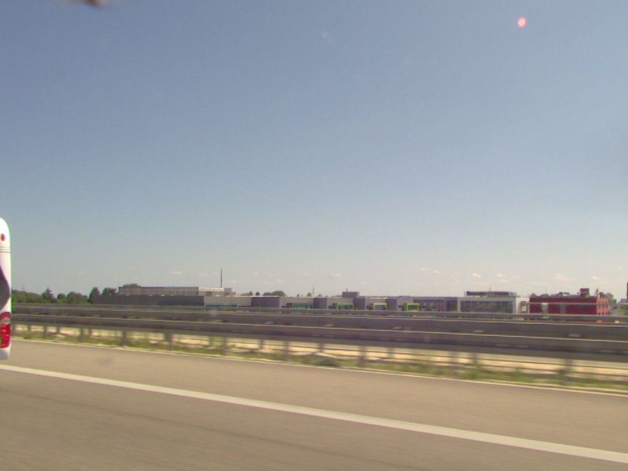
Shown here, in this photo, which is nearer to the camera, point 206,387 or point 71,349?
point 206,387

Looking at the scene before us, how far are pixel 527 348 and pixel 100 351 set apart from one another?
998 centimetres

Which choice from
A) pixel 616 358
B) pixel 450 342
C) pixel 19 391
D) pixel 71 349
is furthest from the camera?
pixel 71 349

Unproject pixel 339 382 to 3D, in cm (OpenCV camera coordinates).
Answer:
(42, 226, 893)

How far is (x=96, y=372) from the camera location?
10.6 metres

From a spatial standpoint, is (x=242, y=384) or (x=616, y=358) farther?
(x=242, y=384)

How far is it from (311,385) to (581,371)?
5366 millimetres

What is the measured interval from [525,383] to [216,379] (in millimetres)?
5267

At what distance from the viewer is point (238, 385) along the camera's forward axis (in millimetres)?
8898

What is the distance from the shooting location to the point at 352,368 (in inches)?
429

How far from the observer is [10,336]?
807 cm

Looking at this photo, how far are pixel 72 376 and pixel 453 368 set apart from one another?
22.7 feet

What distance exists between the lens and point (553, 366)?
10818 mm

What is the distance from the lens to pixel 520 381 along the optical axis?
963 cm

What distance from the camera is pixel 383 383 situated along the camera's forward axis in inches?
345

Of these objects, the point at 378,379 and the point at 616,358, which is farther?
the point at 378,379

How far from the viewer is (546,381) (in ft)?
30.6

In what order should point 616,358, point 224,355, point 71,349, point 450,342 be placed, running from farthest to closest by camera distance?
point 71,349 > point 224,355 > point 450,342 > point 616,358

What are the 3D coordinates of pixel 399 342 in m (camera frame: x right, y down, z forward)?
(1.58, 1.90, 10.21)

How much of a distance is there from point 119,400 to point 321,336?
455 centimetres

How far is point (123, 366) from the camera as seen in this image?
37.3 feet

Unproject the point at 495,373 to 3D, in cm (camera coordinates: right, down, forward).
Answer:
(328, 240, 981)

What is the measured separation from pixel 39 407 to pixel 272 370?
12.9 feet
